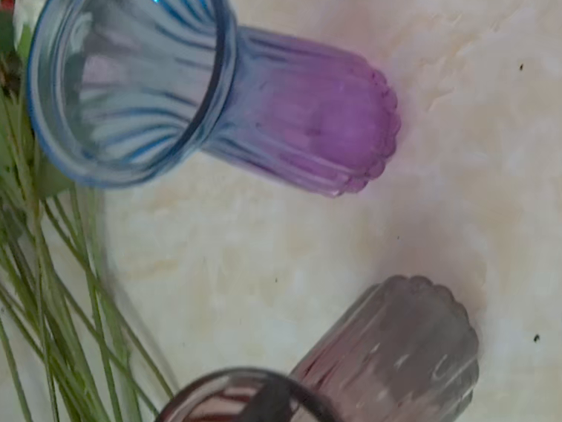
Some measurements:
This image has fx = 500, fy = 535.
Comparing how far the surface at 56,387 and the blue-to-purple vase at pixel 267,101 are from the camera, the farther is the surface at 56,387.
Comparing how far the surface at 45,271 and the surface at 404,270 are from the camera, the farther is the surface at 45,271.
Comparing how far the surface at 482,339 and the surface at 184,54 are from the camera, the farther is the surface at 482,339.
Comparing how far the surface at 364,192 and the surface at 137,331 are from the camera, the farther is the surface at 137,331.
